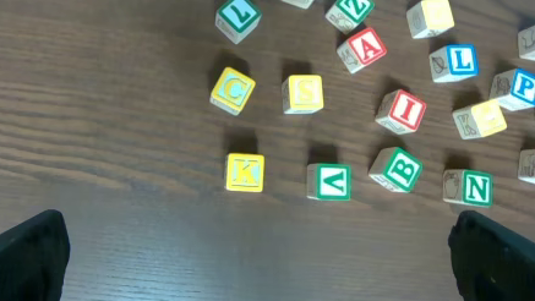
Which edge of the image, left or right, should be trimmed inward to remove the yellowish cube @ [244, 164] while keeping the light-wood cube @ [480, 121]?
left

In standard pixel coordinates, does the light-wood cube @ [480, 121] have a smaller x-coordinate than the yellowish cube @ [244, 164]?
no

